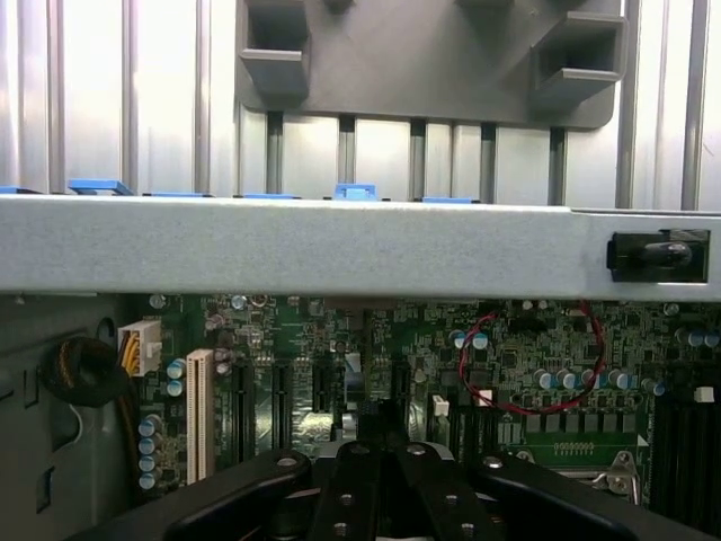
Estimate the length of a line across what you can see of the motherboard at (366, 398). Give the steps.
Actual span ≈ 27.5 cm
Edge pixels: (140, 395), (658, 402)
Span in the image = √((658 - 140)² + (402 - 395)²) = 518 px
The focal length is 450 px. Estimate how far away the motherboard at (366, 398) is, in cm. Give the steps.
Distance from the camera = focal length · actual span / span in the image = 450 · 27.5 / 518 = 23.9 cm
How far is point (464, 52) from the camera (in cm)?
24.3
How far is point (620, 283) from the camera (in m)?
0.082
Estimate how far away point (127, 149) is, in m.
0.240
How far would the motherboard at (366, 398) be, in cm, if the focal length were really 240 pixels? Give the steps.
Distance from the camera = focal length · actual span / span in the image = 240 · 27.5 / 518 = 12.7 cm
